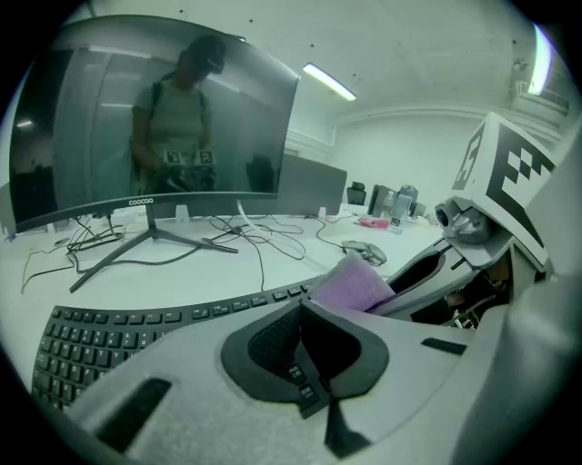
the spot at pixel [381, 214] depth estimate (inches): 36.7
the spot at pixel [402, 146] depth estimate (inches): 81.5
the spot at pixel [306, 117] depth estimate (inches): 112.9
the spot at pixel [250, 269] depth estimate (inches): 9.1
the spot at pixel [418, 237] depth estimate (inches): 25.6
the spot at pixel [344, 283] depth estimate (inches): 4.6
